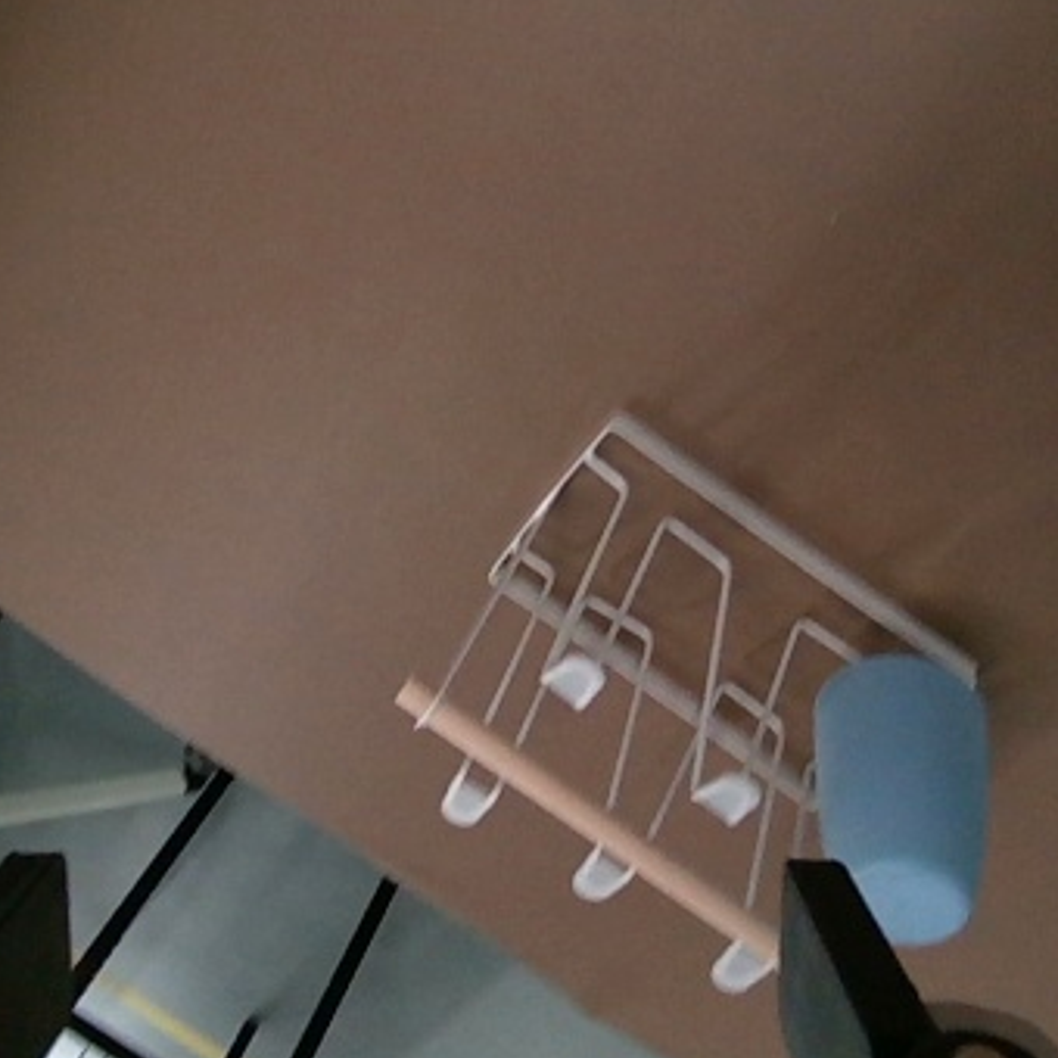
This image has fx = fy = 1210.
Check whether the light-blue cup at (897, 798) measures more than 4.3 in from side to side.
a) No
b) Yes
a)
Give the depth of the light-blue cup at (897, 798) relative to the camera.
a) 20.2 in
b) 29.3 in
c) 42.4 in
a)
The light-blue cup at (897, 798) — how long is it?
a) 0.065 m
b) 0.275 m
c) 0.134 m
c)
